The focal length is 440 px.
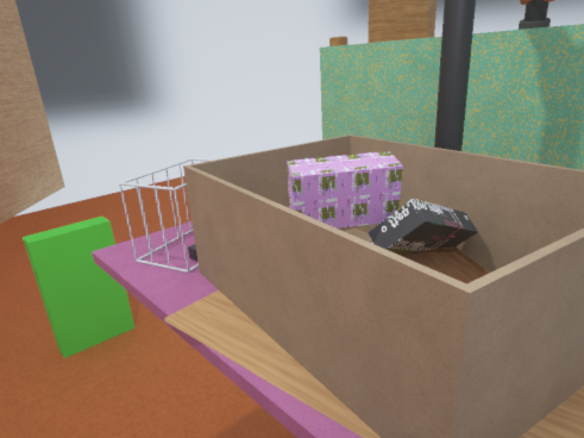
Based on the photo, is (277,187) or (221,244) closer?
(221,244)

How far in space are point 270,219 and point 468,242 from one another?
1.357ft

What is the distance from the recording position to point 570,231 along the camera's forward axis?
63.8 centimetres

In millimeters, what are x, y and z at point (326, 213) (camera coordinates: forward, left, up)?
(662, -51, 7)

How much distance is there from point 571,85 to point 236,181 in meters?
0.693

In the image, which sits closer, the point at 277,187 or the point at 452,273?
the point at 452,273

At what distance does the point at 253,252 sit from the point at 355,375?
233 mm

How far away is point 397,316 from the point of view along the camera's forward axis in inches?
15.69

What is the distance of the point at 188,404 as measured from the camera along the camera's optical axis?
1.704 metres

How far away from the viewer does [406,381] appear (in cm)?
41.0

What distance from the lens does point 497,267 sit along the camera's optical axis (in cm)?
75.0

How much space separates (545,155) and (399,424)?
2.512 feet

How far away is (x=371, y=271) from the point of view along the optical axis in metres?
0.416

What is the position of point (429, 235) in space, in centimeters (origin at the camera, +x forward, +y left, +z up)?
(66.9, -20.9, -2.5)

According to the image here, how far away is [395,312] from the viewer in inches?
15.76

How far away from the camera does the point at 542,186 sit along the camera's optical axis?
657mm
